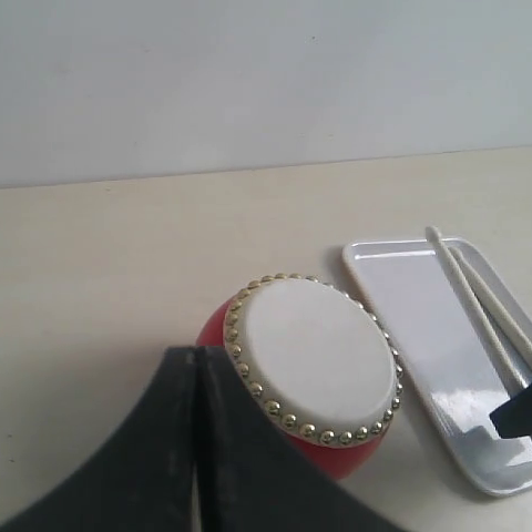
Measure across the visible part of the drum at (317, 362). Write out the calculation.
True size ≈ 12.3 cm
Endpoints: (246, 288), (385, 433)
Size in pixels = √((385 − 246)² + (433 − 288)²) = 201 px
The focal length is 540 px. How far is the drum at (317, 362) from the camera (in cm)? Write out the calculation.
Distance from the camera = focal length × true size ÷ size in pixels = 540 × 12.3 ÷ 201 = 33.0 cm
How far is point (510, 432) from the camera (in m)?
0.438
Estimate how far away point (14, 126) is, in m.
0.470
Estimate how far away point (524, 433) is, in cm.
42.9
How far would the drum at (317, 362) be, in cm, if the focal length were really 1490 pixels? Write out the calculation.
Distance from the camera = focal length × true size ÷ size in pixels = 1490 × 12.3 ÷ 201 = 91.2 cm
